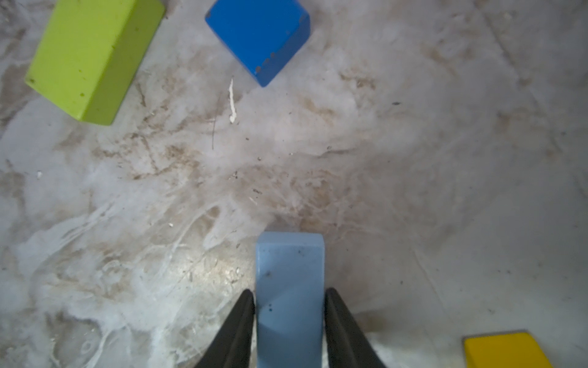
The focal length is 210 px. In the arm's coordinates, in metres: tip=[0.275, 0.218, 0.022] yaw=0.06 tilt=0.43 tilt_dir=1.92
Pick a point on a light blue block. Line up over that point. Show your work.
Light blue block: at (289, 264)
Spot straight below the gripper: (287, 300)
Error right in the image ≈ 0.002 m
Error up in the image ≈ 0.019 m
Image right, in the arm's axes = (cos(yaw), sin(yaw)) = (cos(0.06), sin(0.06)) = (0.998, 0.060)
Image up, in the arm's axes = (-sin(yaw), cos(yaw)) = (-0.060, 0.998)
Move = error right * image right + error up * image up = 0.002 * (0.998, 0.060) + 0.019 * (-0.060, 0.998) = (0.001, 0.019) m
Goal = tip + move = (0.275, 0.218) + (0.001, 0.019) = (0.276, 0.237) m
Distance to move = sqrt(0.001^2 + 0.019^2) = 0.019 m
Lined up before the move (within 0.02 m)? 0.019 < 0.02, so yes
